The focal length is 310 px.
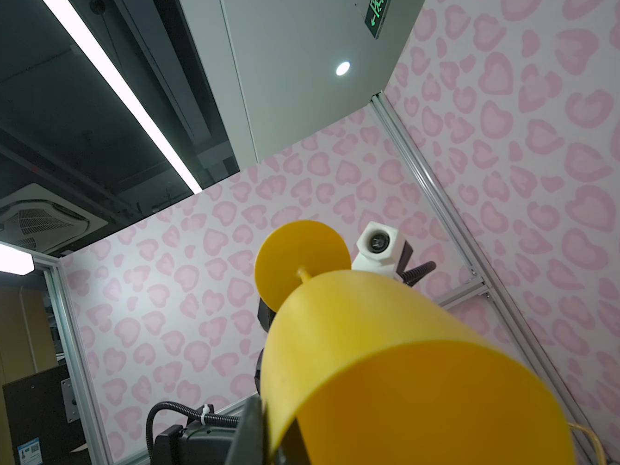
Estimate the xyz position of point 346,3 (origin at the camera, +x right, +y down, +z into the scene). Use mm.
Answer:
(207, -1306, 1972)

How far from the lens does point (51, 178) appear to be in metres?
2.039

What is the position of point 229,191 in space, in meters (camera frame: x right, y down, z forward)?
(-0.240, -0.112, 0.890)

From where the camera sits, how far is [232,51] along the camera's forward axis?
1.873m

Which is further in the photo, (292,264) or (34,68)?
(34,68)

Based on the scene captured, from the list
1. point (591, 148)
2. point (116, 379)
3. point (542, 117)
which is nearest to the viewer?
point (591, 148)

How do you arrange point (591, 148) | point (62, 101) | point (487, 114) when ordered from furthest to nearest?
point (62, 101)
point (487, 114)
point (591, 148)

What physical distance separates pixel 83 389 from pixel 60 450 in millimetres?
224

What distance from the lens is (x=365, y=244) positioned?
31.2cm

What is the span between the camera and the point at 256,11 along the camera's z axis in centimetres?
172.9

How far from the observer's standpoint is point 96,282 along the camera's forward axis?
0.787m

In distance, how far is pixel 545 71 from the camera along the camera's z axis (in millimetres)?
556

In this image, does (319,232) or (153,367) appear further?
(153,367)

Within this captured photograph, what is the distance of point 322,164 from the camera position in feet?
3.021

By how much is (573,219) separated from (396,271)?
48.2cm

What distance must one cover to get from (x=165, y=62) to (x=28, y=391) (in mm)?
2204

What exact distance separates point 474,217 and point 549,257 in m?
0.179

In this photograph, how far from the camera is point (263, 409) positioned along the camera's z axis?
3.36 inches

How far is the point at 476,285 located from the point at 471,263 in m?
0.050

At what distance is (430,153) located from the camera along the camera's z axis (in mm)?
873

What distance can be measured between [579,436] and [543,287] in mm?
329

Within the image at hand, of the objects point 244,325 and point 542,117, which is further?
point 244,325

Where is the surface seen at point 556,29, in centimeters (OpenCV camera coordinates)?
(35.4, -27.8, 51.8)
